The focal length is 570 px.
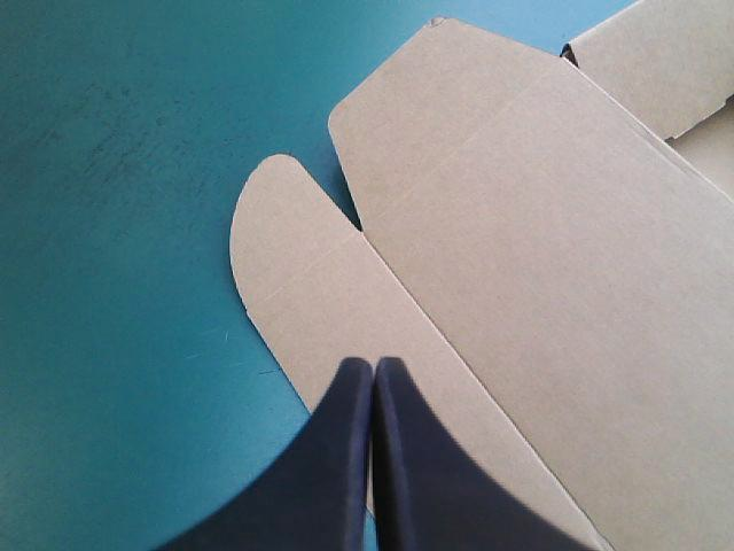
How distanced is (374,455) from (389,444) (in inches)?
0.66

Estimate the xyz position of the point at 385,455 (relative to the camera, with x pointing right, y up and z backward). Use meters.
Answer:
(0.003, -0.032, -0.088)

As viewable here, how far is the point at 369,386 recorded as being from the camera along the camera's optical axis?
10.4 cm

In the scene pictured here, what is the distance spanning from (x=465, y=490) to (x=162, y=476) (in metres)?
0.313

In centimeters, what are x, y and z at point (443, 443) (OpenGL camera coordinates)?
(1.2, -2.9, -8.5)

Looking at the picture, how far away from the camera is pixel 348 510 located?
0.067 meters

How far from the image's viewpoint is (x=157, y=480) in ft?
1.102

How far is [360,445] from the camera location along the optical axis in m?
0.086

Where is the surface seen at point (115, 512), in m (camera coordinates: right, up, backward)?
(-0.144, -0.152, -0.329)

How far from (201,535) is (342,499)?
1.7cm

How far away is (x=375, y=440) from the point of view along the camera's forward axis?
0.100m

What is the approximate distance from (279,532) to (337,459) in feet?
0.063

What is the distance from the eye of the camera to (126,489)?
13.16 inches

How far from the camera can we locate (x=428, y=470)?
0.078 m

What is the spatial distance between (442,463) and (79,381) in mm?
347

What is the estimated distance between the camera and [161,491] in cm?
33.3

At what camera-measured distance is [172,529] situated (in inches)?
12.76
